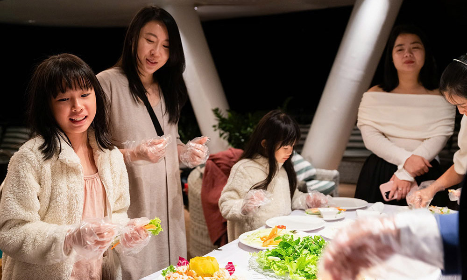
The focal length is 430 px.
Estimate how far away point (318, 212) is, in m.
2.45
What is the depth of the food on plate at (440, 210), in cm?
231.2
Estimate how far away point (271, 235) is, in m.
1.91
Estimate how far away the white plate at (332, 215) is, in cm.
234.6
